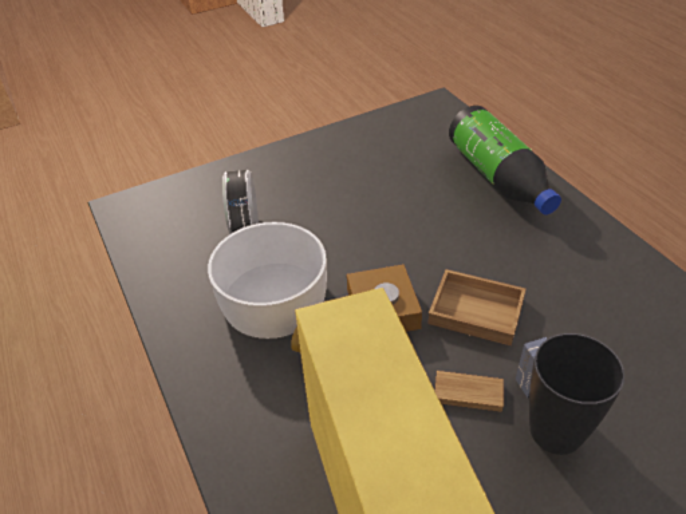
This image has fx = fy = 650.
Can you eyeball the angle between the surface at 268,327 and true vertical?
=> About 7 degrees.
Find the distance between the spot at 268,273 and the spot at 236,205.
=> About 0.09 meters.
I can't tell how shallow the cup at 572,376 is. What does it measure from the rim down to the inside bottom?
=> About 0.10 meters.
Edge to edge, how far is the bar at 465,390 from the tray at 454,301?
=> About 0.05 meters.
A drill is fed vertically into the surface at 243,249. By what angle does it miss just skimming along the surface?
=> About 4 degrees.
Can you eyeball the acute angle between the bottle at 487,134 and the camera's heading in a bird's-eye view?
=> About 20 degrees.
